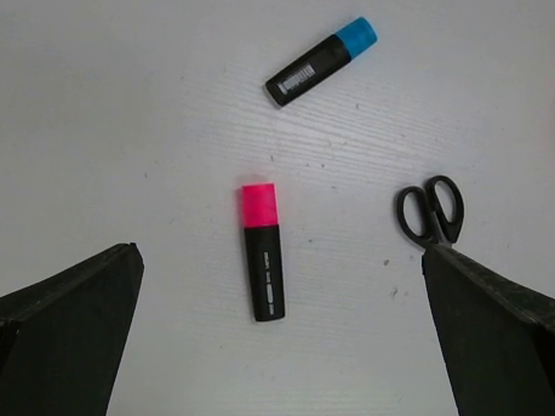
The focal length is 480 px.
### After mirroring the image left-to-right, would the scissors located at (x=430, y=211) sit to the left or right of the pink highlighter located at (x=262, y=250)?
left

### A horizontal scan of the image sees the pink highlighter located at (x=262, y=250) before the scissors located at (x=430, y=211). At which edge, right or left, does the scan finish?
right

